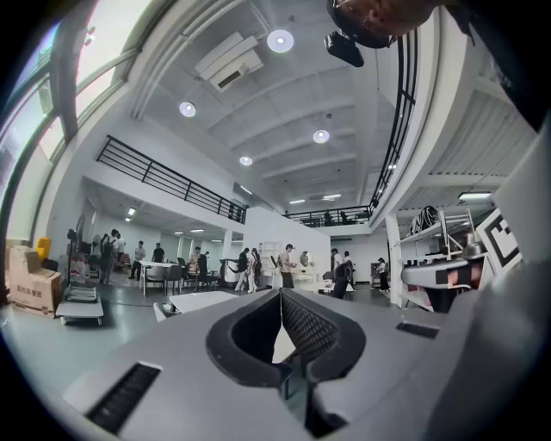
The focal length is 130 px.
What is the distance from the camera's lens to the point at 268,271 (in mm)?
4538

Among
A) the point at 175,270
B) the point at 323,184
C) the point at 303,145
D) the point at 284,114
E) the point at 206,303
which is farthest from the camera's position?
the point at 323,184

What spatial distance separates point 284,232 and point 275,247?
2.320ft

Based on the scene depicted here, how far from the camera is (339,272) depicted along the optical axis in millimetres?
1196

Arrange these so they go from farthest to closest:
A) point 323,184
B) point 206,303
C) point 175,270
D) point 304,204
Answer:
point 304,204, point 323,184, point 175,270, point 206,303

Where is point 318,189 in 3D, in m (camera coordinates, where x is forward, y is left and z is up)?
(7.910, -2.654, 2.010)

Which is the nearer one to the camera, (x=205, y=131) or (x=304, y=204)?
(x=205, y=131)

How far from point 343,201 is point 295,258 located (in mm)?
6416

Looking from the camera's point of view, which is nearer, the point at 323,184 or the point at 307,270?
the point at 307,270

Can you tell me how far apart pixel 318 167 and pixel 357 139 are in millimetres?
2317

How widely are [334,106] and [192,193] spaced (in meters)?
6.027

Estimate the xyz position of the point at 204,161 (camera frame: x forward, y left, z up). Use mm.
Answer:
(4786, 3030, 2496)

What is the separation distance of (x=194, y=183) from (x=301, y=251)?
476.4 centimetres

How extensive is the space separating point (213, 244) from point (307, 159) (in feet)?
23.676

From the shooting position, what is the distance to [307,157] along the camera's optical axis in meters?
5.795

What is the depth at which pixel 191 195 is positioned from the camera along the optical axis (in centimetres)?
432.0

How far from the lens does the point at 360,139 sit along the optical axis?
414.9 centimetres

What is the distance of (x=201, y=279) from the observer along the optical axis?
3513mm

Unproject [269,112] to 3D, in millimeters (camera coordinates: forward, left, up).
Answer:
(3944, 238, 3976)

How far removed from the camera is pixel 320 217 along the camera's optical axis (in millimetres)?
6476

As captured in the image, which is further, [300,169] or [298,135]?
[300,169]

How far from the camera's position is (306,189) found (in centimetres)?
814.6

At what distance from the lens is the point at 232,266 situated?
455.4 centimetres
